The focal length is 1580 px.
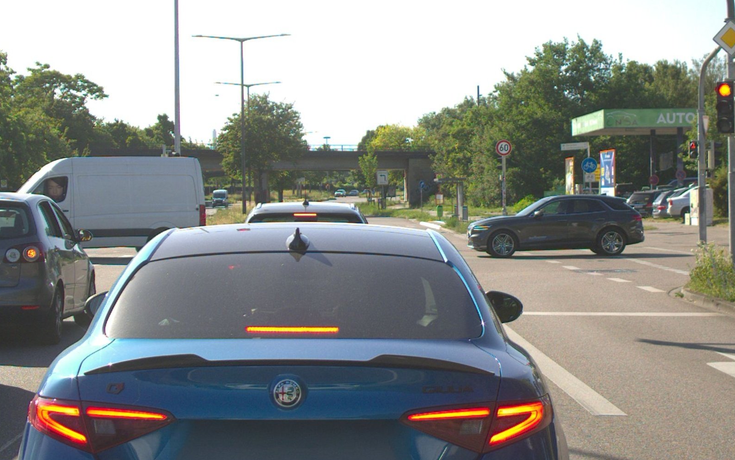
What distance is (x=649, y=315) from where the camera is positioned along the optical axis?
20.9 m

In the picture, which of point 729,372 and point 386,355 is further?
point 729,372

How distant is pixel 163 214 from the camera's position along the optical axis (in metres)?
40.2

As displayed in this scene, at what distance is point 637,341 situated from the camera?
57.1 feet

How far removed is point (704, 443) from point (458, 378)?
19.1ft

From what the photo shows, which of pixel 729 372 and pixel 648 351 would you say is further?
pixel 648 351

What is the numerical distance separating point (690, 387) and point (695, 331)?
5.56 m

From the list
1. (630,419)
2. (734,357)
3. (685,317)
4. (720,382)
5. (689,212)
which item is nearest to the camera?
(630,419)

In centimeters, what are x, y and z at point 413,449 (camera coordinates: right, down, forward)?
(14, 64, 465)

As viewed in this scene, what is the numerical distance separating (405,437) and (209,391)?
1.93ft

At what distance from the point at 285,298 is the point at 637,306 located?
18.3 meters

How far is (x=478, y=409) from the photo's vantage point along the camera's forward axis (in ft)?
15.3

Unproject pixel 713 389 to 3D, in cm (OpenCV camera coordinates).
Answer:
(287, 131, 1312)

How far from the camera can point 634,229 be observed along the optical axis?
41.6 meters

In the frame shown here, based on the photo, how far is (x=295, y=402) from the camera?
456cm

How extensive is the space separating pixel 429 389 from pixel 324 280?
65 centimetres

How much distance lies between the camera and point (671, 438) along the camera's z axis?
1021cm

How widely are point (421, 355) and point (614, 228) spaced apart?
37261 mm

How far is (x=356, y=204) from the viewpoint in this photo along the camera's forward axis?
54.1 ft

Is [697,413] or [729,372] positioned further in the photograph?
[729,372]

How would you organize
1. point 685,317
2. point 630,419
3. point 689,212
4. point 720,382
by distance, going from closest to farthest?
point 630,419 < point 720,382 < point 685,317 < point 689,212

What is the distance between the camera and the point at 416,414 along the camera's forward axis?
459 centimetres

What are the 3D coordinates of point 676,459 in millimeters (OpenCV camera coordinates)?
(1842, 1357, 9427)
